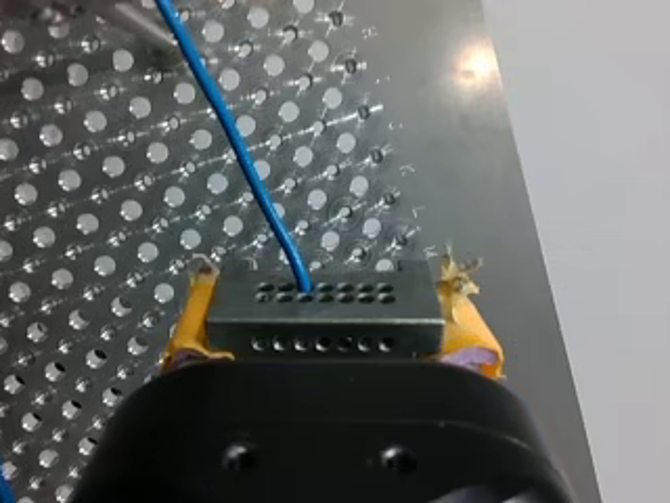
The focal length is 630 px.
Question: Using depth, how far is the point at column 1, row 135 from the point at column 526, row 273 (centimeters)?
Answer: about 23.9 centimeters

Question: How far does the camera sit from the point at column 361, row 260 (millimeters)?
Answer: about 286 millimeters

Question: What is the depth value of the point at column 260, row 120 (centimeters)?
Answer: about 27.1 centimeters

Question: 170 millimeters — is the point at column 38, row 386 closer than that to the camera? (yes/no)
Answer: no

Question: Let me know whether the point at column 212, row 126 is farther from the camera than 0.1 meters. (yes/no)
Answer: yes

